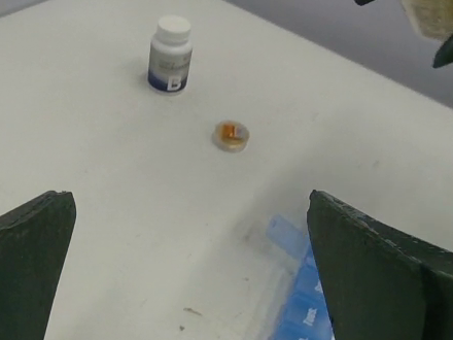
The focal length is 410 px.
approach-axis distance from the fingertips to the containers at column 301, row 318 (cm)	1.9
the containers at column 301, row 318 lateral offset from the jaws (cm)	8.7 to the right
